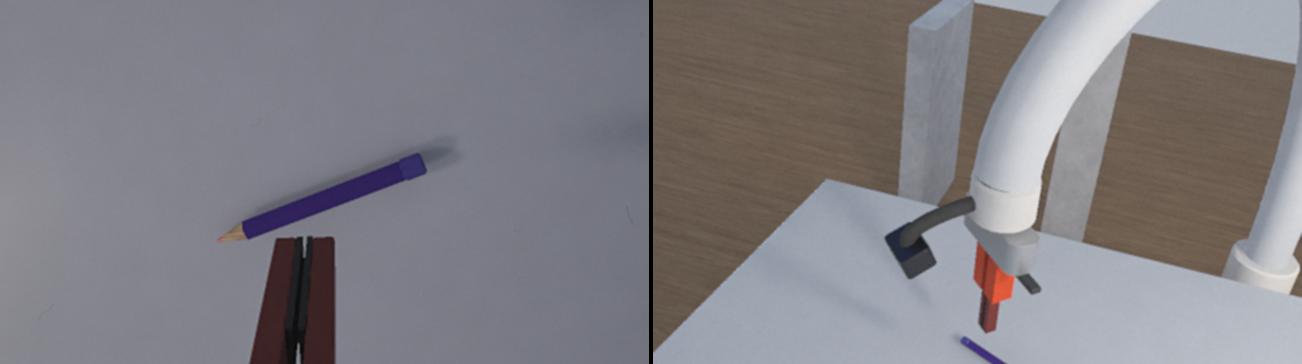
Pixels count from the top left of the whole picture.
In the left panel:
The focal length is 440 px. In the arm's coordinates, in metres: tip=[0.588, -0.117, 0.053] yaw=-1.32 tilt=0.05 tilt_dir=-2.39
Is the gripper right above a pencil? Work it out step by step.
Pencil: at (328, 198)
Spot straight below the gripper: (311, 153)
Error right in the image ≈ 0.007 m
Error up in the image ≈ -0.017 m
Image right, in the arm's axes = (cos(yaw), sin(yaw)) = (cos(-1.32), sin(-1.32)) = (0.248, -0.969)
Image up, in the arm's axes = (-sin(yaw), cos(yaw)) = (0.969, 0.248)
Move = error right × image right + error up × image up = 0.007 × (0.248, -0.969) + (-0.017) × (0.969, 0.248) = (-0.015, -0.011) m
New position = tip + move = (0.588, -0.117) + (-0.015, -0.011) = (0.573, -0.128) m
Length of the move = √((-0.015)² + (-0.011)²) = 0.019 m
Lined up (within 0.02 m)? 0.019 < 0.02, so yes
